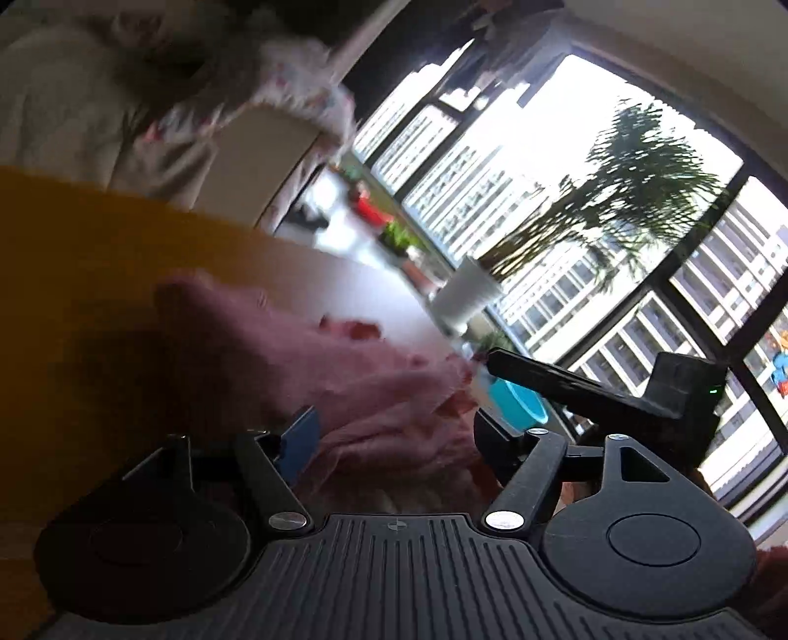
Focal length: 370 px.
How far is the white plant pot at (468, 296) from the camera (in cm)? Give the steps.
Real size ≈ 25.5 cm
Edge pixels: (448, 281), (478, 313)
Size in the image = √((478 - 448)² + (313 - 281)²) = 44 px
Depth = focal length · real size / size in the image = 370 · 25.5 / 44 = 214.4 cm
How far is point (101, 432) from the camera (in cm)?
12.2
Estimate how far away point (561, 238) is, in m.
1.893
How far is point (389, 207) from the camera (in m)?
2.984
